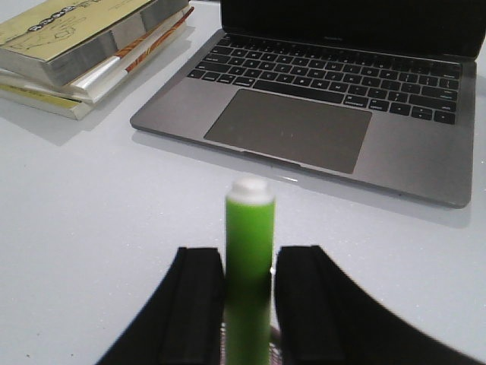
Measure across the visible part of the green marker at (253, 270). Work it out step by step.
Actual span ≈ 1.3 cm
Endpoints: (226, 270), (270, 271)
Span in pixels = √((270 − 226)² + (271 − 270)²) = 44 px
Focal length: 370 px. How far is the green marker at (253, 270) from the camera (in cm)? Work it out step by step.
Depth = focal length × actual span ÷ span in pixels = 370 × 1.3 ÷ 44 = 10.9 cm
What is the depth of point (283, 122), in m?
0.35
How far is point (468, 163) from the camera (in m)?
0.30
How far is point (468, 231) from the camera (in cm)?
26.8
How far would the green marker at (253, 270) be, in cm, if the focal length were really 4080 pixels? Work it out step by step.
Depth = focal length × actual span ÷ span in pixels = 4080 × 1.3 ÷ 44 = 120.5 cm
